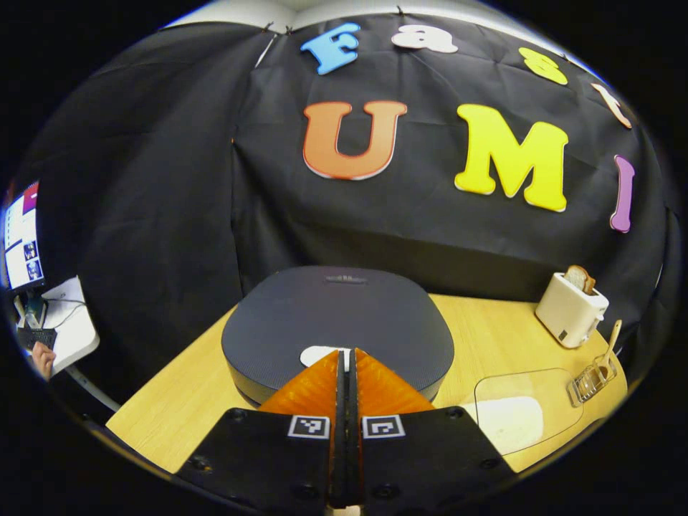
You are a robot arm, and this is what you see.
Farther one, the surface at column 231, row 403 or the surface at column 438, row 416?
The surface at column 231, row 403, by depth.
What distance separates the surface at column 239, row 355 from the camera?
It's roughly 0.149 m from the lens.
Distance from camera: which is greater, the surface at column 507, row 369 or the surface at column 445, row 240?
That would be the surface at column 445, row 240.
